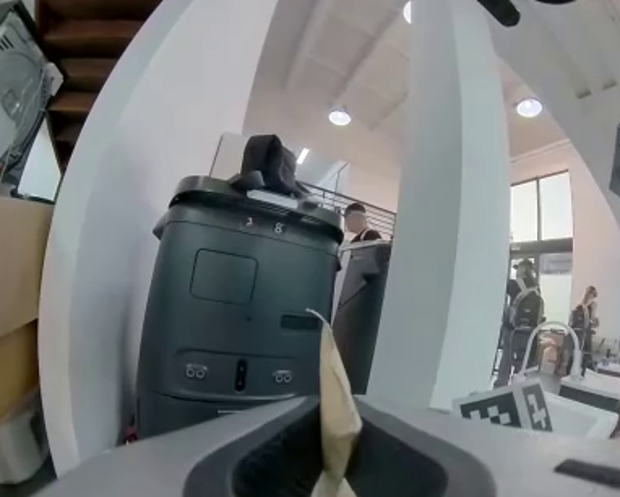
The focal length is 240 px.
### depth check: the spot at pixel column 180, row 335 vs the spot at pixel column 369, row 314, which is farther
The spot at pixel column 369, row 314 is further.

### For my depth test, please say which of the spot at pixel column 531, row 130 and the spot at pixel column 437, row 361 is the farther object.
The more distant is the spot at pixel column 531, row 130.

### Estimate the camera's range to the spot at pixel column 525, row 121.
About 399.9cm from the camera.

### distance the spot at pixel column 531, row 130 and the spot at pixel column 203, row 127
651.2cm

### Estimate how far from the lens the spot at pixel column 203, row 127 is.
124.3cm, roughly.

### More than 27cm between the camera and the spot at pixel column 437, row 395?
Yes

